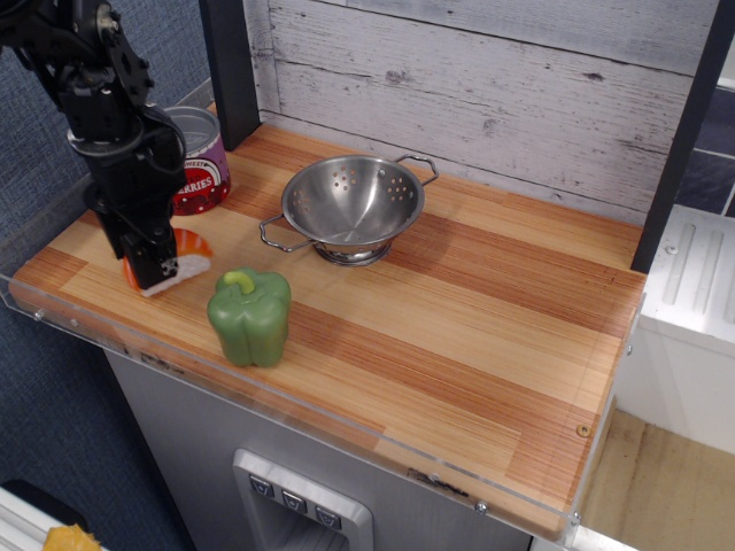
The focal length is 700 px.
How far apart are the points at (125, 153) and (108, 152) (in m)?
0.010
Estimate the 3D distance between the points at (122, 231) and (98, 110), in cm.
11.7
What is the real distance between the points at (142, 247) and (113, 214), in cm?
5.2
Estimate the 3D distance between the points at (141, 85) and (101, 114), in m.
0.030
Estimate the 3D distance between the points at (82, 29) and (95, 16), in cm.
1.7
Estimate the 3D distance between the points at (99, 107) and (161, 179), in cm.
6.4
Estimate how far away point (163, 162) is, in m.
0.413
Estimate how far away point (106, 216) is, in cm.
45.1
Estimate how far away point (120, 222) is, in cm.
46.2
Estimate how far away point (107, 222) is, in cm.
45.5
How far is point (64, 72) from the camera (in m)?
0.368
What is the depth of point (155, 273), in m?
0.452
